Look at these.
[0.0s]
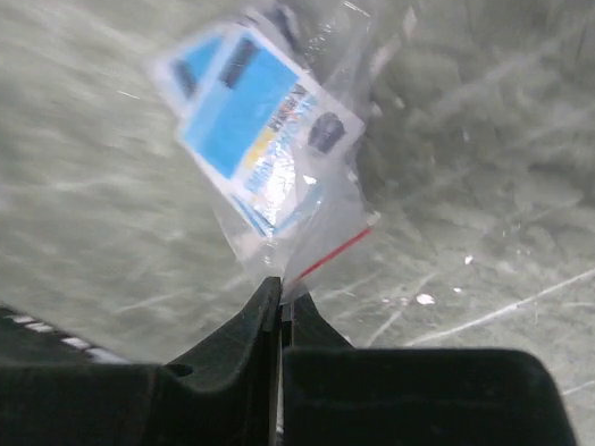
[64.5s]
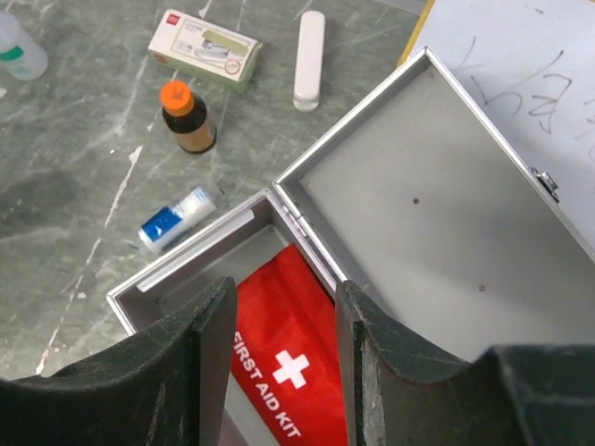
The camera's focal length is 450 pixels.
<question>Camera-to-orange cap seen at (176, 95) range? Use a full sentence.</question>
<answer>The orange cap seen at (176, 95) has a depth from the camera of 41.5 cm.</answer>
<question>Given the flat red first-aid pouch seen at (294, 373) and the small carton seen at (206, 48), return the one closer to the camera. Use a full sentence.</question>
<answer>Checking the flat red first-aid pouch seen at (294, 373) against the small carton seen at (206, 48), the one with less depth is the flat red first-aid pouch.</answer>
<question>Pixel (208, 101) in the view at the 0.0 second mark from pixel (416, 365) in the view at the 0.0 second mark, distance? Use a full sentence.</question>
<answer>Going straight from pixel (208, 101) in the view at the 0.0 second mark to pixel (416, 365) in the view at the 0.0 second mark covers 15.1 cm.</answer>
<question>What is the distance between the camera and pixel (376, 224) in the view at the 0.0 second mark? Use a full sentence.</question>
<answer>Along the camera's viewing axis, pixel (376, 224) in the view at the 0.0 second mark is 19.1 cm out.</answer>
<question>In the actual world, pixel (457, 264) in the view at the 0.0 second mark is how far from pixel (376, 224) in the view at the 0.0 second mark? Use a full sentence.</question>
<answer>Taking depth into account, pixel (457, 264) in the view at the 0.0 second mark and pixel (376, 224) in the view at the 0.0 second mark are 4.3 cm apart.</answer>
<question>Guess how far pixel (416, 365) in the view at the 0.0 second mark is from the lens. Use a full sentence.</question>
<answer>The distance between the lens and pixel (416, 365) in the view at the 0.0 second mark is 3.4 cm.</answer>
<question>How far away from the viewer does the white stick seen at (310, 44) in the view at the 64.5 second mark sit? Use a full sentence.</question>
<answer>The white stick seen at (310, 44) in the view at the 64.5 second mark is at a depth of 49.0 cm.</answer>
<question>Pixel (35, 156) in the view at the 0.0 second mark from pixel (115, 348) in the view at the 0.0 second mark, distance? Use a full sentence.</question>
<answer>The actual distance between pixel (35, 156) in the view at the 0.0 second mark and pixel (115, 348) in the view at the 0.0 second mark is close to 11.9 cm.</answer>
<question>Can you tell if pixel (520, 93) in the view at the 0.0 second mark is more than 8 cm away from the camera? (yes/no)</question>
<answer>Yes</answer>
